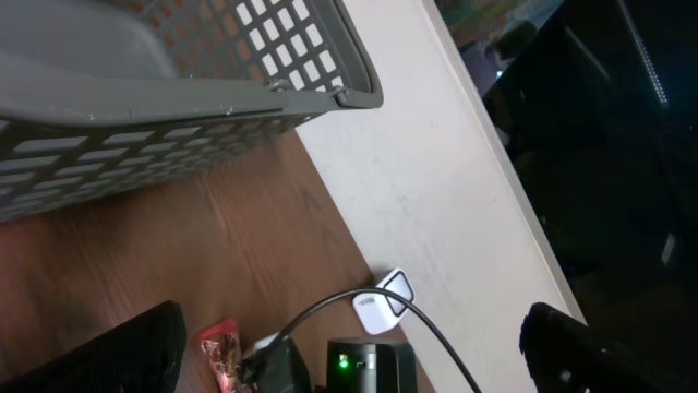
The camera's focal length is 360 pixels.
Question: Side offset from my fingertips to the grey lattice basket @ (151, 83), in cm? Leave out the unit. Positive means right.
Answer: -7

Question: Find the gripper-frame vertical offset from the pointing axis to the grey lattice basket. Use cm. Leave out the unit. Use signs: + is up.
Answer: +5

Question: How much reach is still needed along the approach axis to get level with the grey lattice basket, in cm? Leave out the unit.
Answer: 5

